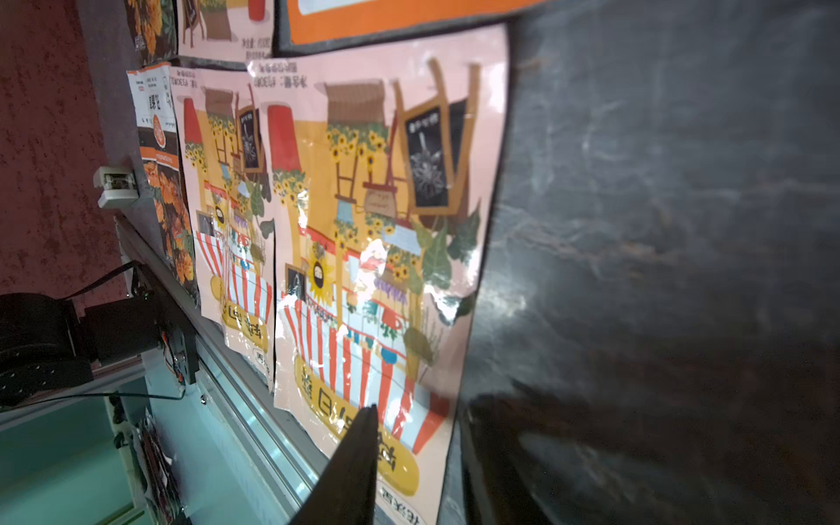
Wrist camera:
**Question:** The pink sunflower bag at 377,227 within 1.4 inches of the fingers' ends? Reply YES or NO.
**Answer:** NO.

